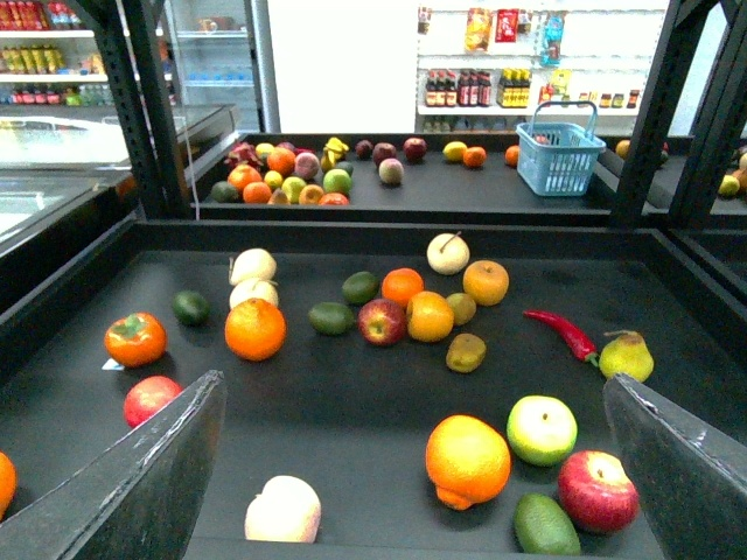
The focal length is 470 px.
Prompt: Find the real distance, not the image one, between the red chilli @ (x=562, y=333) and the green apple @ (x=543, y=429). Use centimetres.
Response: 27.5cm

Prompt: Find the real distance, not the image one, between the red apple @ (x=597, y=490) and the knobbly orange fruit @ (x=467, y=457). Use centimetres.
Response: 13.7cm

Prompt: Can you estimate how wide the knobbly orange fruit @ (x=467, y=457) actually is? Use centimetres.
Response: 9.5cm

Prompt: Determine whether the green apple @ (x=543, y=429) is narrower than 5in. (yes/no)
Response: yes

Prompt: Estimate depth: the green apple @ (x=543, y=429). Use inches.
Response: 22.1in

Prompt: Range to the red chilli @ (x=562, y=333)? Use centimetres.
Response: 79.4cm

